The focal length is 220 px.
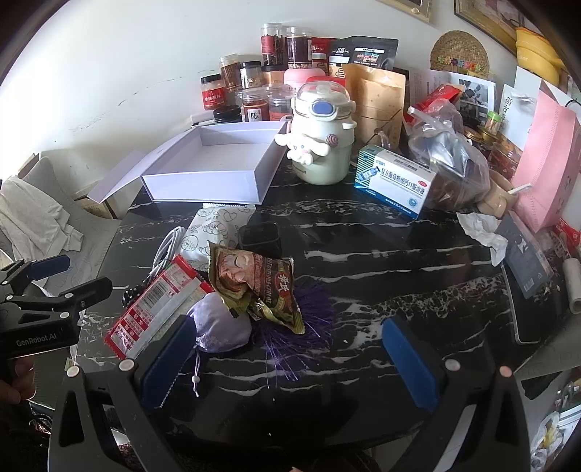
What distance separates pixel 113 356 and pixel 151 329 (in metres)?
0.085

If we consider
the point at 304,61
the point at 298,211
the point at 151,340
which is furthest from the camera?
the point at 304,61

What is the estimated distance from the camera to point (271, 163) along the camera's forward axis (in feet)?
1.175

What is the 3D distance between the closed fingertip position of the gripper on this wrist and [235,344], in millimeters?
93

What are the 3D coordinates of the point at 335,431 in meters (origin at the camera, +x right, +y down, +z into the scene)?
(0.041, 0.162, 0.148)

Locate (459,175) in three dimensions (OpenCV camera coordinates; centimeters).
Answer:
(24.7, -11.0, 24.1)

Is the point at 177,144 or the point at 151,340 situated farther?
the point at 177,144

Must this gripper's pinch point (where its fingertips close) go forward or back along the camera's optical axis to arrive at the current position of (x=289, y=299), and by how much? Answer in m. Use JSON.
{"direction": "forward", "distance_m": 0.084}

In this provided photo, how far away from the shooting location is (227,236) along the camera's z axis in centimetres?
25.0

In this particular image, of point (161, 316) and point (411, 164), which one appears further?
point (411, 164)

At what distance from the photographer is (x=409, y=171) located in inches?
10.58

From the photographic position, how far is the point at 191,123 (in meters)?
0.608

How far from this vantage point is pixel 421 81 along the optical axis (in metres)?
0.374

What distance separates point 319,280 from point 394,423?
0.586ft

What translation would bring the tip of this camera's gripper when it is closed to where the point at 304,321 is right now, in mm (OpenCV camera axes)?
(14, 33, 86)

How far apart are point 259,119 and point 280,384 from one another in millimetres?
527

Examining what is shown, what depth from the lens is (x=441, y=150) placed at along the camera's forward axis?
9.64 inches

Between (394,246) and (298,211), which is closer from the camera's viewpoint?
(394,246)

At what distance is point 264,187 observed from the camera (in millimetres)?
340

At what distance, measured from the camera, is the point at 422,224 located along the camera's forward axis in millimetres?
301

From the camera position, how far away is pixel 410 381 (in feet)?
0.235

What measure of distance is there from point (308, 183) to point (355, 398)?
0.325m

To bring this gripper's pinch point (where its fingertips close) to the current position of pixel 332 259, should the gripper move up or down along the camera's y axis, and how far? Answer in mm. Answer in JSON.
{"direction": "up", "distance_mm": 26}

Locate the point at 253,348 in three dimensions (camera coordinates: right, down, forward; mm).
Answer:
(-35, 96, 204)

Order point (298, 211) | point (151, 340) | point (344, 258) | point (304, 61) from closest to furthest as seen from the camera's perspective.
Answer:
point (151, 340) → point (344, 258) → point (298, 211) → point (304, 61)

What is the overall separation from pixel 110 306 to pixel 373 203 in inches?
16.75

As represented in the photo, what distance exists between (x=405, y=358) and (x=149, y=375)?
0.104 metres
